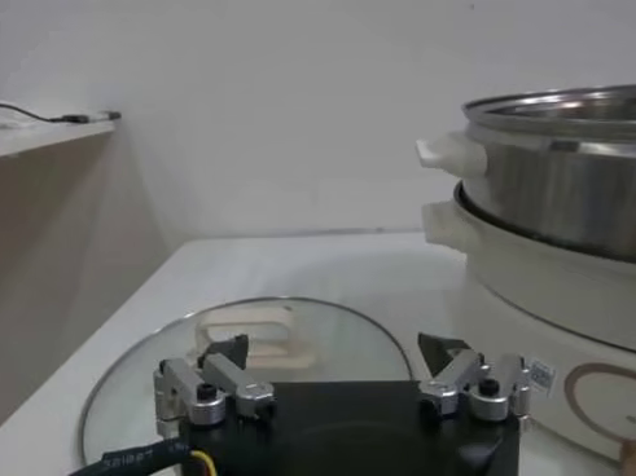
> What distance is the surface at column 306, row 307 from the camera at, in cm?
Approximately 48.0 cm.
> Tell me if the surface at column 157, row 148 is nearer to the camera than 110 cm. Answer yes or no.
yes
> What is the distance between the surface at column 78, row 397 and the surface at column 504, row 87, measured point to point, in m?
Roughly 0.645 m.
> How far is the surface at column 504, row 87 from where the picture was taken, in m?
Looks like 0.610 m.
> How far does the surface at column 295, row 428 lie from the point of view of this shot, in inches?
Approximately 5.5 in.
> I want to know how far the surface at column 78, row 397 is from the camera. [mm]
I'd say 374 mm.
